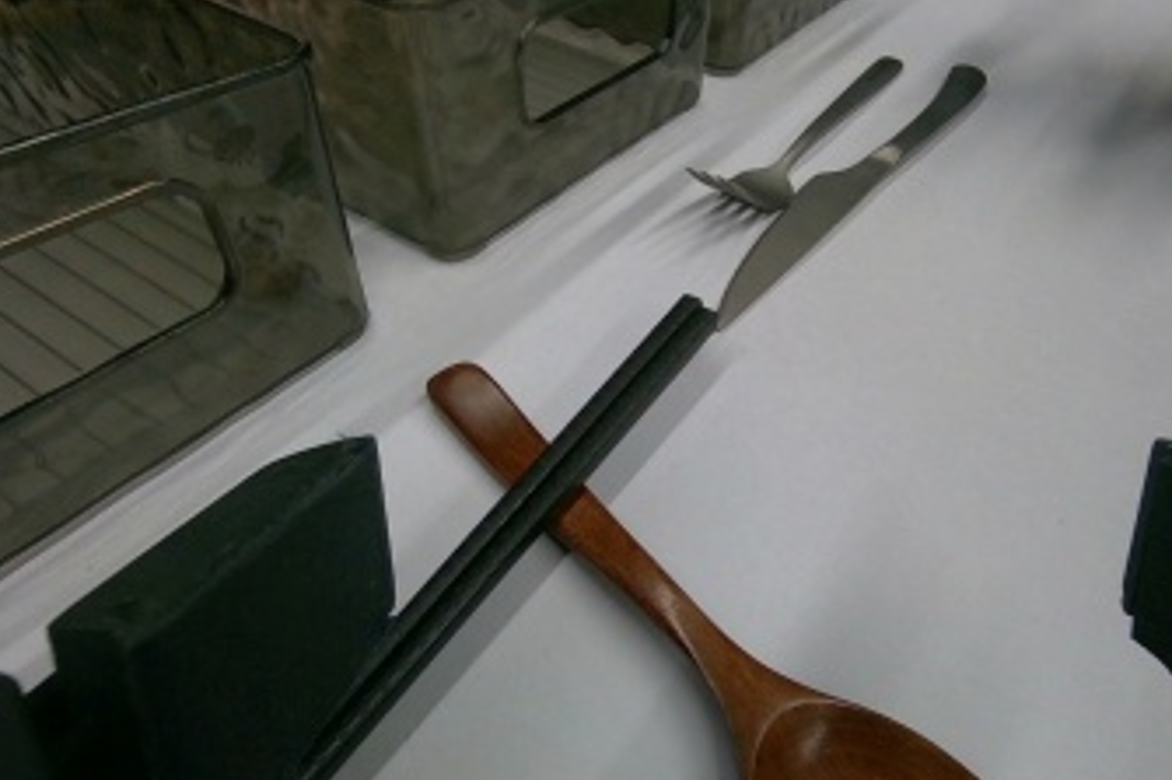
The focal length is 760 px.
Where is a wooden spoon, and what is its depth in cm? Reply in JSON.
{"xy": [844, 771], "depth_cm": 13.5}
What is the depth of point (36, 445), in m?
0.150
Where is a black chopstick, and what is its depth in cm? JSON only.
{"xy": [435, 613], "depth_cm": 15.5}
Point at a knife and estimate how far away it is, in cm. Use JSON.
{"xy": [834, 190], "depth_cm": 28.3}
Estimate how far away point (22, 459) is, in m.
0.149
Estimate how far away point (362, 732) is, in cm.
14.2
